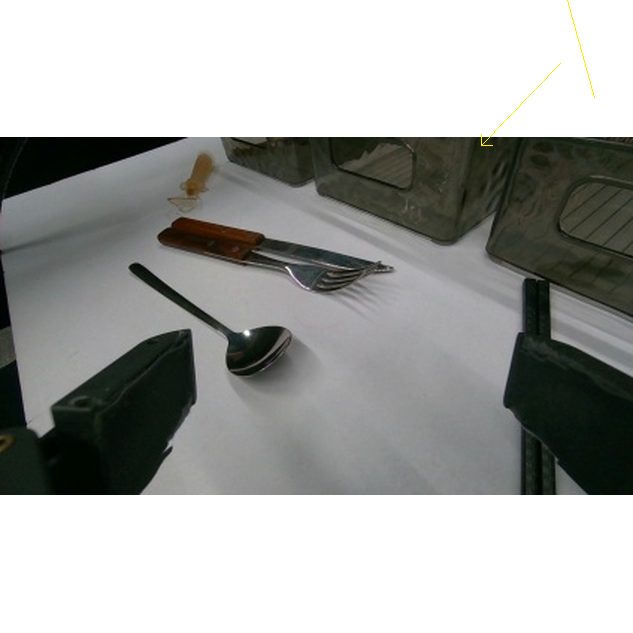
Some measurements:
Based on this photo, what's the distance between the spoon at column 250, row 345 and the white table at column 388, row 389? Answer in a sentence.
The distance of the spoon at column 250, row 345 from the white table at column 388, row 389 is about 7.8cm.
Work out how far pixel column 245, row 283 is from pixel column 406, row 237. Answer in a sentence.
The segment joining pixel column 245, row 283 and pixel column 406, row 237 has a length of 12.4cm.
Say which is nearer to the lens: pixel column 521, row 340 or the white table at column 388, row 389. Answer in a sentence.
Checking pixel column 521, row 340 against the white table at column 388, row 389, the one with less depth is pixel column 521, row 340.
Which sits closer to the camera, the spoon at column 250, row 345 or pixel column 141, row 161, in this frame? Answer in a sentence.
In this photo, of the spoon at column 250, row 345 and pixel column 141, row 161, the one closer to the camera is the spoon at column 250, row 345.
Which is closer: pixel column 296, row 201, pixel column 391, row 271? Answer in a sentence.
Depth-wise, of pixel column 296, row 201 and pixel column 391, row 271, the nearer is pixel column 391, row 271.
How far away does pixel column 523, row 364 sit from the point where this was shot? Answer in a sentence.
In this image, the depth of pixel column 523, row 364 is roughly 7.9cm.
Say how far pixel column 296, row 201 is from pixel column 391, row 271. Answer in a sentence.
As the crow flies, pixel column 296, row 201 to pixel column 391, row 271 is 13.8cm.
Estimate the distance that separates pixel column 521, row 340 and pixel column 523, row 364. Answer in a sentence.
Measured point to point, pixel column 521, row 340 and pixel column 523, row 364 are 0.6cm apart.
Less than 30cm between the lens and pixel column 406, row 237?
yes
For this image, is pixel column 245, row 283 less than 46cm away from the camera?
yes
